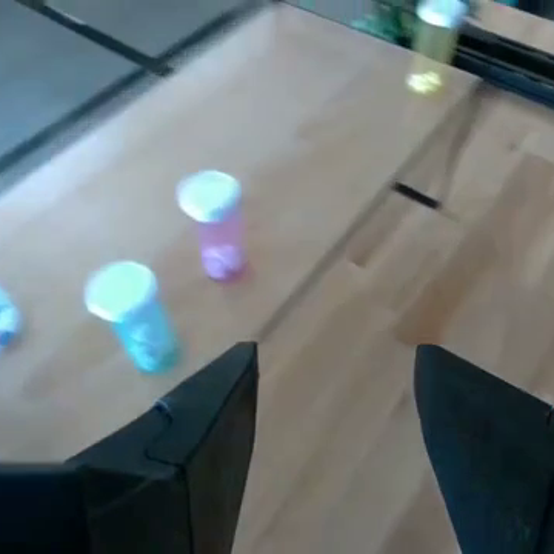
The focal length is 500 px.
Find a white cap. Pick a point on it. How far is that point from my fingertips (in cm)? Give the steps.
Where the fingertips would meet: pixel (346, 368), depth ≈ 11.0 cm
White cap: pixel (210, 190), depth ≈ 23.9 cm
Forward = object depth - fingertip depth = 23.9 - 11.0 = 12.9 cm
Right of the fingertips ≈ -5.3 cm
Down from the fingertips ≈ -6.3 cm
Total distance = √(forward² + right² + down²) = √(12.9² + (-5.3)² + (-6.3)²) = 15.3 cm
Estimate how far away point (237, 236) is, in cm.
26.7
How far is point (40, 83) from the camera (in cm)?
195.4
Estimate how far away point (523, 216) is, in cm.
50.0
